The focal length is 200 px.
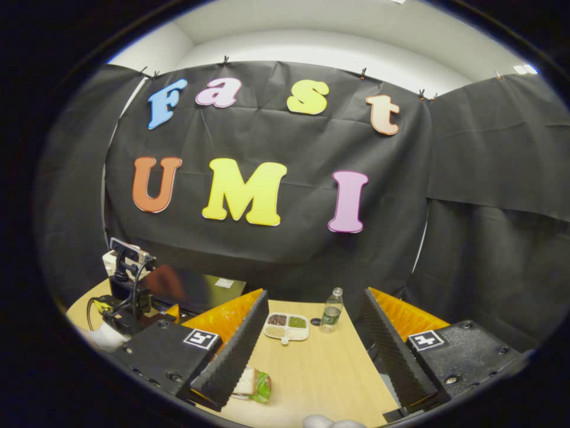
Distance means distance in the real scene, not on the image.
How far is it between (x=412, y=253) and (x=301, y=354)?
2.466 feet

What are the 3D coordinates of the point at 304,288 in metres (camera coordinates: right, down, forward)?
(0.083, 0.386, 0.815)

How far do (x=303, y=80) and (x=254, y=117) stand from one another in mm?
347

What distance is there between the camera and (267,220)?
31.43 inches

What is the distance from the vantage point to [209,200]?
0.795 meters

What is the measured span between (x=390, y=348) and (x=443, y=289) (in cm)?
82.9

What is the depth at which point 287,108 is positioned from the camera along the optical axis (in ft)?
2.482

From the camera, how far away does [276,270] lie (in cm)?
81.1

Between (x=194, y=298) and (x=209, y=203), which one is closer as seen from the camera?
(x=194, y=298)

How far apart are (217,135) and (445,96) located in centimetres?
125.8

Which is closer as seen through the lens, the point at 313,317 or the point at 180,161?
the point at 313,317

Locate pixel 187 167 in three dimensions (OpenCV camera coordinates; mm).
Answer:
(-457, -240, 772)

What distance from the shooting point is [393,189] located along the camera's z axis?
0.774 metres

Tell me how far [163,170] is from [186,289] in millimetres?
614

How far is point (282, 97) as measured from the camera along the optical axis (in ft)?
2.461

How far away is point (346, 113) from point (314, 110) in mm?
151

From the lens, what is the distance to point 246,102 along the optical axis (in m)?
0.754

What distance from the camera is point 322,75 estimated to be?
0.733m

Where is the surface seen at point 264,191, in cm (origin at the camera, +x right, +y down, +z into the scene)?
(-8.7, -10.8, 79.0)

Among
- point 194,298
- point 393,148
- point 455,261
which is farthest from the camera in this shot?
point 393,148

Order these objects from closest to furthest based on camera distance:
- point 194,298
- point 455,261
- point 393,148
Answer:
point 194,298 → point 455,261 → point 393,148

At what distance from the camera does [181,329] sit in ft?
0.233

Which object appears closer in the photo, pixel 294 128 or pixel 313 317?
pixel 313 317
